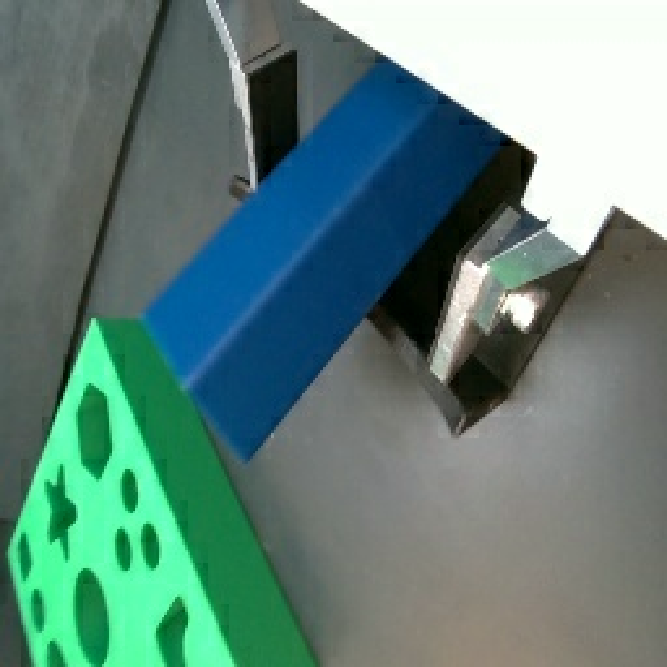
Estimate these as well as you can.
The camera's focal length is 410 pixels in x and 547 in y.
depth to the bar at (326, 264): 11.8 cm.
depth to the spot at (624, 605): 15.9 cm.
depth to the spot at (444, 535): 19.9 cm.
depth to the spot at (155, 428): 26.7 cm.
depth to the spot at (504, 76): 7.0 cm.
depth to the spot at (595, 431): 16.5 cm.
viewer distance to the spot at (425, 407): 20.5 cm.
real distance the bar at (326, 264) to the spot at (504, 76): 6.0 cm.
